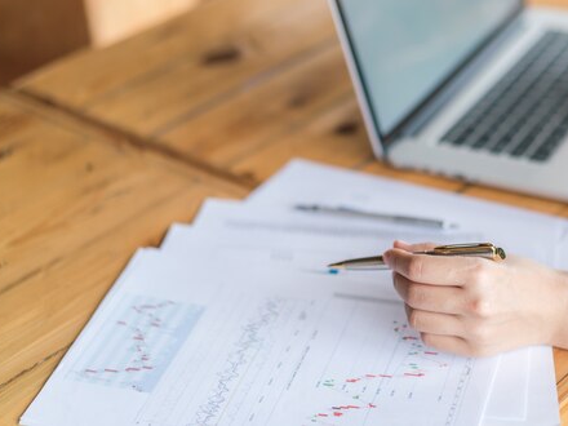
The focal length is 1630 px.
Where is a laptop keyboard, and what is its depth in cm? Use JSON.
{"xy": [538, 97], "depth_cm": 174.3}
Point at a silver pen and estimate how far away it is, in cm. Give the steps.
Location: (376, 216)
Endpoints: (294, 205), (456, 226)
Size in pixels = √((456 − 294)² + (226 − 205)²) = 163 px
Real size ≈ 15.4 cm
Distance = focal length × real size / size in pixels = 1630 × 15.4 / 163 = 154.0 cm
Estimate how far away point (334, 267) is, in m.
1.46
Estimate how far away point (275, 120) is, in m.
1.73
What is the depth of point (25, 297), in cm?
145.3
